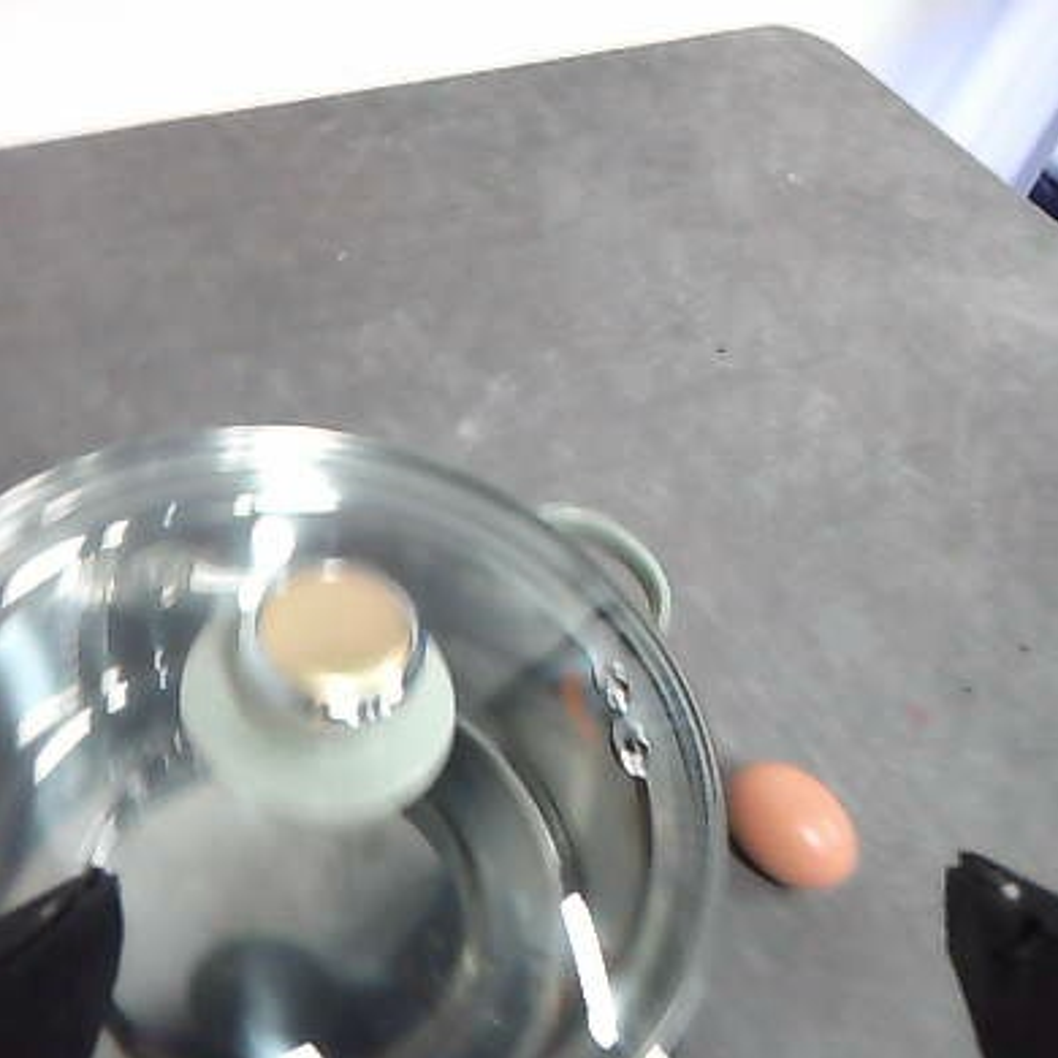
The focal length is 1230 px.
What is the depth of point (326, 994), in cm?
41.6
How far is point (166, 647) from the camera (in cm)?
39.6
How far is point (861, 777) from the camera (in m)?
0.56
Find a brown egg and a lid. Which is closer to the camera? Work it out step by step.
Brown egg: at (790, 820), depth ≈ 49.7 cm
Lid: at (288, 679), depth ≈ 29.0 cm
Depths: 29.0 < 49.7
Answer: lid
